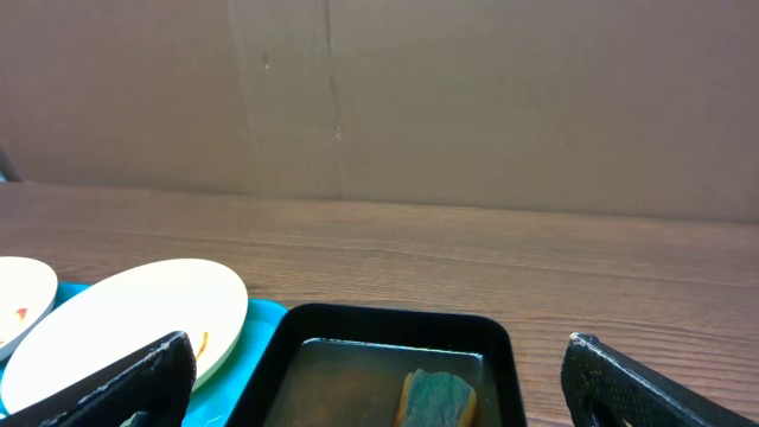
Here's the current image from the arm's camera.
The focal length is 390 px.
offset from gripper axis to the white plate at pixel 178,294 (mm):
202 left; 166 down
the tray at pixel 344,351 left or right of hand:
left
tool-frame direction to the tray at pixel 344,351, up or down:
down
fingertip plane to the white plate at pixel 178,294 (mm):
245
